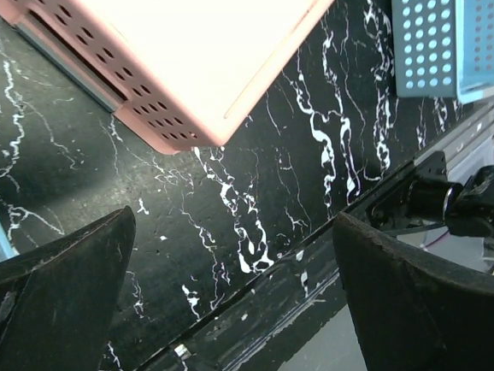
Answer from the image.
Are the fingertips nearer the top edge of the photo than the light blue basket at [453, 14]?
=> no
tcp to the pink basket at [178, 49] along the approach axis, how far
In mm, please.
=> 100 millimetres
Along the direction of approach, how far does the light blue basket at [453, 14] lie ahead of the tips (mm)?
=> 293 millimetres
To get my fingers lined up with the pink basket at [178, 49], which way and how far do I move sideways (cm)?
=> 3.2 centimetres to the left
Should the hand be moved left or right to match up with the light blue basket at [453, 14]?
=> right
